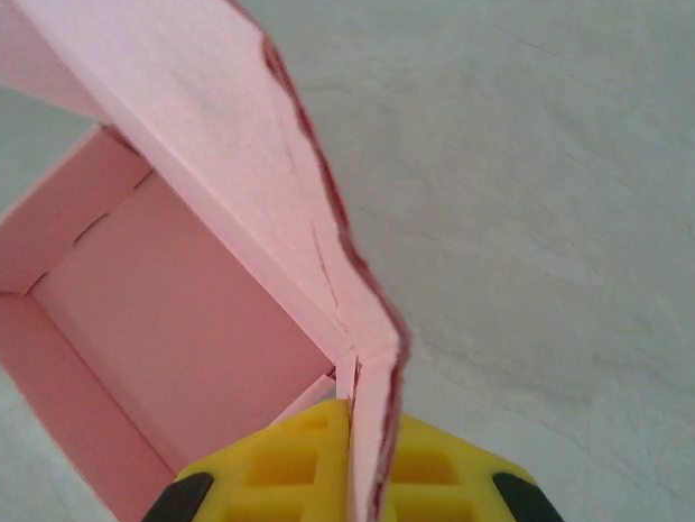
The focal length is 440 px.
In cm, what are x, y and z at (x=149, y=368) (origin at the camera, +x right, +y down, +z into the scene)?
(-10.0, 5.4, 22.0)

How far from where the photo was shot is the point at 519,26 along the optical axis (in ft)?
0.890

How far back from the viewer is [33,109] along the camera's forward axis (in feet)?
0.836

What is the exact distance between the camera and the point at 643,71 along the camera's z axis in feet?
0.874

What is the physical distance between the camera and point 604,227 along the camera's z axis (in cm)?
24.6

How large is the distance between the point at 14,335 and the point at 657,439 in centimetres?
32.0

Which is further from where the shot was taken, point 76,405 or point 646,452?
point 646,452

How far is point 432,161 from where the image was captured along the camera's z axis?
0.828ft

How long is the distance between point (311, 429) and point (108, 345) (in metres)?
0.186

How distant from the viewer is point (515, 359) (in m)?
0.230

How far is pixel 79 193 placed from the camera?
8.25 inches

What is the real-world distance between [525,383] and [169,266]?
0.638 feet

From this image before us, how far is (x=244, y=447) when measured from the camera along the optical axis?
71mm

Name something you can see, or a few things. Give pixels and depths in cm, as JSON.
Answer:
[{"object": "box", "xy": [182, 326], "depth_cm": 22.4}]

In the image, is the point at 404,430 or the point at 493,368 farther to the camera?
the point at 493,368

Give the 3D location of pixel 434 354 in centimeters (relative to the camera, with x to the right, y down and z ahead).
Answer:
(4.5, 4.9, 23.0)

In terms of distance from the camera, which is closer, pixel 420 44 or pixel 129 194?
pixel 129 194

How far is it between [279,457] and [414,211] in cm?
19.1
